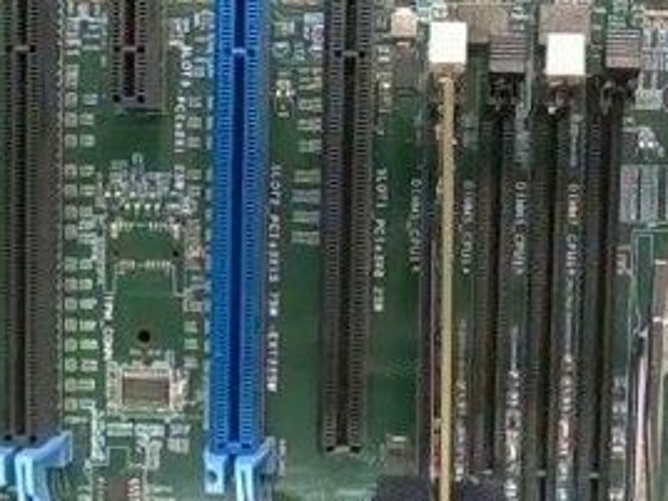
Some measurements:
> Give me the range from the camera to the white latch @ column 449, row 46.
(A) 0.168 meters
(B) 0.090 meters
A
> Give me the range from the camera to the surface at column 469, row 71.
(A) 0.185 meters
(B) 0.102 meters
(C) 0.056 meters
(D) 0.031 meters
A
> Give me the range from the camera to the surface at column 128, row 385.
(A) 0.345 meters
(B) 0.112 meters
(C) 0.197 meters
C
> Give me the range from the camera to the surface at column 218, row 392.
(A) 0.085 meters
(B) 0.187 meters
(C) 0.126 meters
B
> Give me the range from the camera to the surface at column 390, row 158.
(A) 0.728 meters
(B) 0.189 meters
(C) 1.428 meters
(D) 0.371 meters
B
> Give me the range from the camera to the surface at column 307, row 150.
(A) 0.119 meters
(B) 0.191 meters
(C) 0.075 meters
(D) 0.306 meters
B
